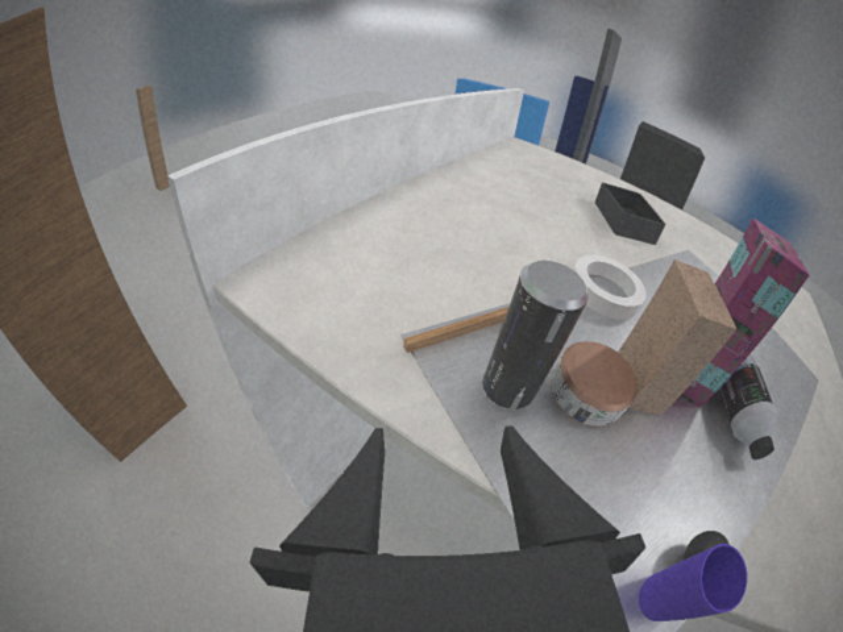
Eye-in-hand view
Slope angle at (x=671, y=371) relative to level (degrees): 90
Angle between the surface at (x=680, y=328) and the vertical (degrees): 0
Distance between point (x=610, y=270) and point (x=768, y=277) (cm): 26.4
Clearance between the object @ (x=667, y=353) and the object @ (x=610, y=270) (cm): 5.5
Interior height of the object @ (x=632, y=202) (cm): 4.3
